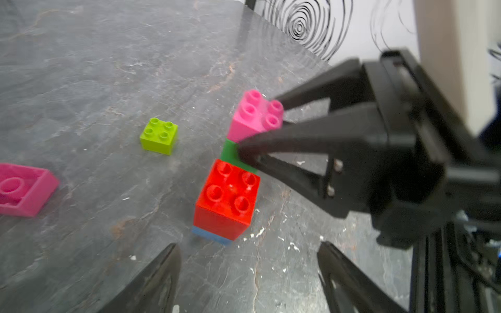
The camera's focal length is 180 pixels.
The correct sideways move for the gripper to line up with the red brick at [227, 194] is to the left.
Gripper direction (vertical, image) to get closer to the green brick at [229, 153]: up.
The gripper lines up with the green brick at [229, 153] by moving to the left.
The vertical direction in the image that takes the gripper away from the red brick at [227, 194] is down.
